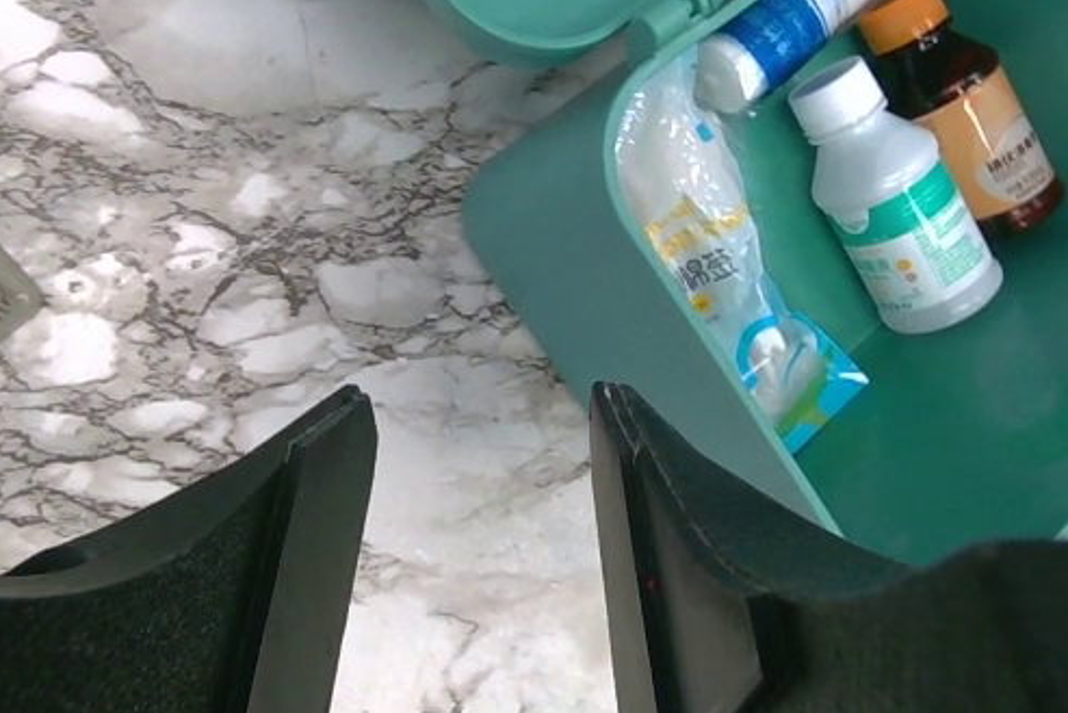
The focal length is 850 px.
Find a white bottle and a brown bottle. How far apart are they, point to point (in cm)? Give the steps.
White bottle: pixel (891, 200), depth ~ 29.2 cm
Brown bottle: pixel (949, 85), depth ~ 30.4 cm
Difference in the image plane ~ 5.0 cm
Depth difference = 30.4 - 29.2 = 1.2 cm
Total distance = sqrt(difference in the image plane**2 + depth difference**2) = sqrt(5.0**2 + 1.2**2) = 5.1 cm
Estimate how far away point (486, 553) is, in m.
0.287
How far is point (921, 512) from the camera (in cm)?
23.8
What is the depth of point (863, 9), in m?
0.309
